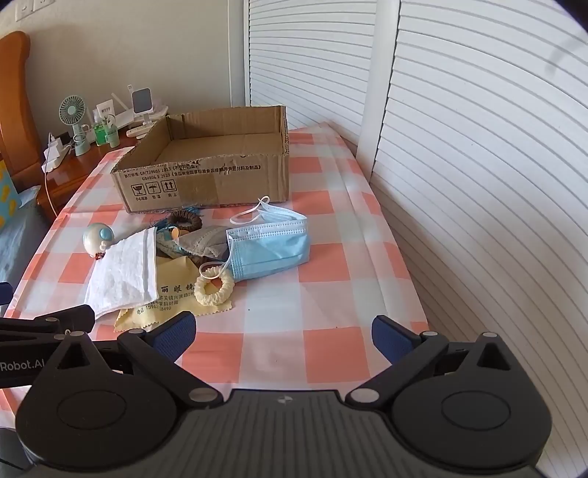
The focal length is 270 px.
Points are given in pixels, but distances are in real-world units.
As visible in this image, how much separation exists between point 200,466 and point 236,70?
3.964 feet

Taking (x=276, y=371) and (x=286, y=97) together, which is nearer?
(x=276, y=371)

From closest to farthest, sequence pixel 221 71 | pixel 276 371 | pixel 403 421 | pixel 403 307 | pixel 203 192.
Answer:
pixel 403 421 < pixel 276 371 < pixel 403 307 < pixel 203 192 < pixel 221 71

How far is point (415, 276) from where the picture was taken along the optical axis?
47.2 cm

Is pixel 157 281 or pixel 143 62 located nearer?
pixel 157 281

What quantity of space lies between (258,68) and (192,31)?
32.6 centimetres

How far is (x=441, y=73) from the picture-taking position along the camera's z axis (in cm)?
27.0

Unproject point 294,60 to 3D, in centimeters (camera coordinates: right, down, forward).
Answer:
(2.6, -53.7, 63.3)

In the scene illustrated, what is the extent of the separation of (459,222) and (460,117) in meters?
0.153

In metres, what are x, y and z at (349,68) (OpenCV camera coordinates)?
(0.136, -0.385, 0.471)

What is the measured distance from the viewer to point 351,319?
0.848ft

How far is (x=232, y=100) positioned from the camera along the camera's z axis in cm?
103.0

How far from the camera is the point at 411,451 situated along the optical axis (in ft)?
0.124

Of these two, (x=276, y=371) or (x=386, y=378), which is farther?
(x=276, y=371)

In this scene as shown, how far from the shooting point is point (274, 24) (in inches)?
24.94

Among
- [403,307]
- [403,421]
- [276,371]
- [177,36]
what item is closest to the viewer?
[403,421]

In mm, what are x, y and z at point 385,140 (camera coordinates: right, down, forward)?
(175, -195, 427)

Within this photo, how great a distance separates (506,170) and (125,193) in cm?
51.5

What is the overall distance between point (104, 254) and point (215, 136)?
349 millimetres

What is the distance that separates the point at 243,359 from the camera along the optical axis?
232 mm

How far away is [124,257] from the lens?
275 millimetres

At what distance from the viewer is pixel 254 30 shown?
75.1 centimetres

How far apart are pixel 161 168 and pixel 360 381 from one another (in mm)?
336
